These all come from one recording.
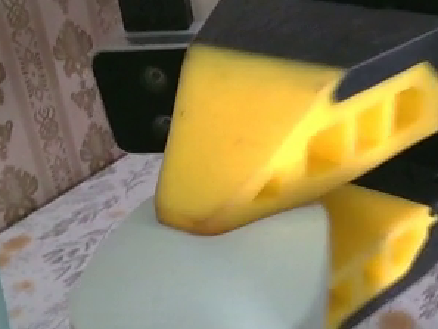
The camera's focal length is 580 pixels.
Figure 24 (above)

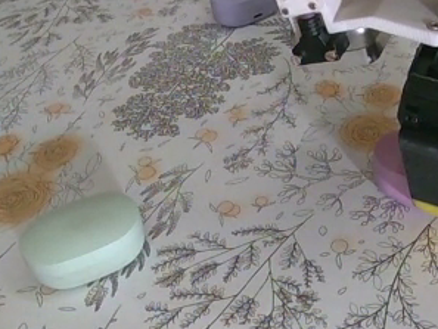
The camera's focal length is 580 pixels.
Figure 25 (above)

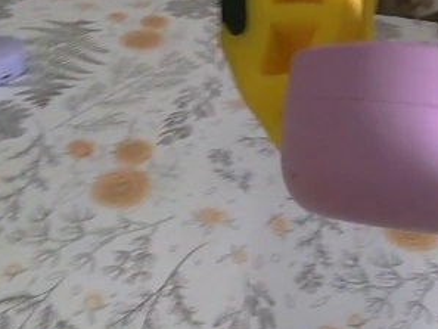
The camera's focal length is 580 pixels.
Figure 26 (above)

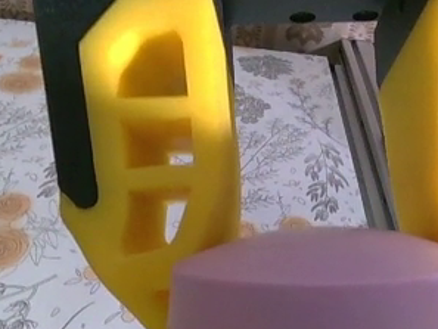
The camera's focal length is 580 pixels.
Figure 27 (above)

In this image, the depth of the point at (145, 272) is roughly 0.092 m.
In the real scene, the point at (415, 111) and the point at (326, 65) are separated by 0.571 m, point to point.
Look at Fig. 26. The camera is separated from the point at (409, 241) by 0.374 m.
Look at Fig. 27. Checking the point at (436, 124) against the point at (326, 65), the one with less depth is the point at (436, 124).
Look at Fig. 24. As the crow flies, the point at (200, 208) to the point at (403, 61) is 0.048 m.
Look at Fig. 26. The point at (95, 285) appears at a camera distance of 0.348 m.
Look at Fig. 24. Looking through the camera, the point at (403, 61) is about 0.108 m away.
